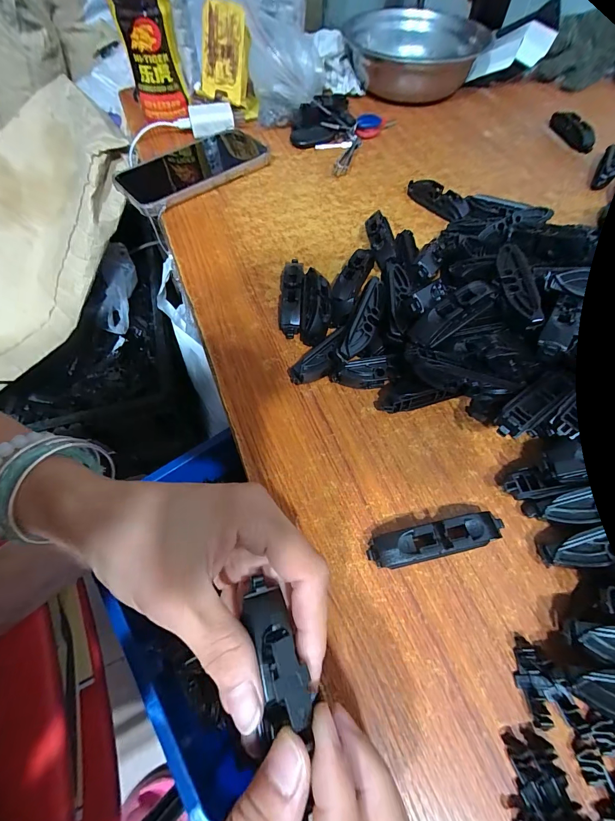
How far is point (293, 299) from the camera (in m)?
0.28
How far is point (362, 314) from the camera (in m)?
0.24
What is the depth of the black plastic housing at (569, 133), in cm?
42.0
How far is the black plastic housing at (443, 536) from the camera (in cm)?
19.5
